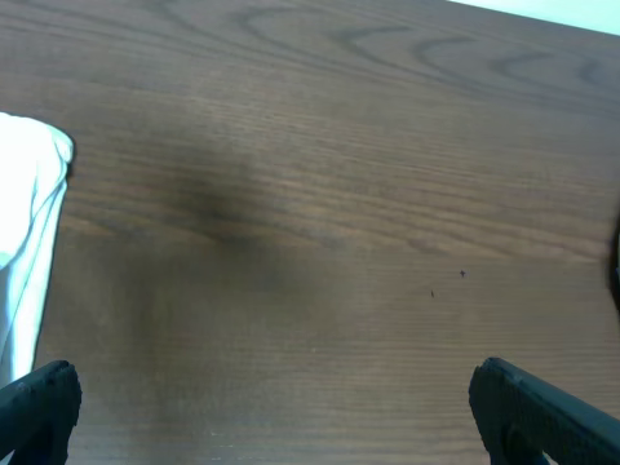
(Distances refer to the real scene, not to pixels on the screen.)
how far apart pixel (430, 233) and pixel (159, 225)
approximately 23.4cm
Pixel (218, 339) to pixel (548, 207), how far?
approximately 35.4cm
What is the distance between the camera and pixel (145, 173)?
approximately 32.8cm
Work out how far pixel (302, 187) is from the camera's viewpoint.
approximately 36.7cm
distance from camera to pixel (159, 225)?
approximately 31.4cm
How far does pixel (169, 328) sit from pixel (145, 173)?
approximately 12.7cm
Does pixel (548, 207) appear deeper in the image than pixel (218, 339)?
yes
